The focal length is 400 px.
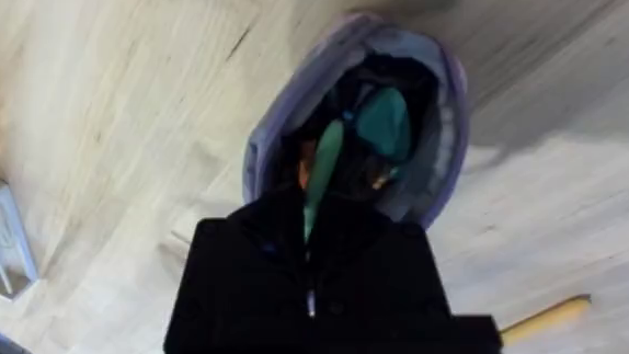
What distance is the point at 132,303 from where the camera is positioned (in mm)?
506

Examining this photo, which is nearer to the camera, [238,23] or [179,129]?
[238,23]

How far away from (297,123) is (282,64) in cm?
7.1

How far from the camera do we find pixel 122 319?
1.774 ft

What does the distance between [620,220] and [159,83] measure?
32.1 cm

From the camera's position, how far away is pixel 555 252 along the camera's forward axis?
0.908 feet

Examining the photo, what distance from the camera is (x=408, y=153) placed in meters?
0.23

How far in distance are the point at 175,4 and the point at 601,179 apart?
281 millimetres

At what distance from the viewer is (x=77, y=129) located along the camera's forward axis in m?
0.35

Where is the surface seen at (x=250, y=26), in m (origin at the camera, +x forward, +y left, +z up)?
(0.247, 0.040, 0.094)

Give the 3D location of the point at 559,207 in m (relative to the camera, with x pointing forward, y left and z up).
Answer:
(0.257, -0.155, -0.019)

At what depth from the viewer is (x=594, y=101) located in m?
0.21

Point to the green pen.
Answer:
[324, 170]

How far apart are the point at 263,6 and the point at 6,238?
17.36 inches

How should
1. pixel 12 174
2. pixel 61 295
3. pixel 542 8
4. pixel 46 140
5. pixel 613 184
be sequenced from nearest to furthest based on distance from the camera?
1. pixel 542 8
2. pixel 613 184
3. pixel 46 140
4. pixel 12 174
5. pixel 61 295

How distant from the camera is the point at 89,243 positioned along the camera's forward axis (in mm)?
455

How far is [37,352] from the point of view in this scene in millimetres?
726

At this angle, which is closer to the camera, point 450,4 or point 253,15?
point 450,4
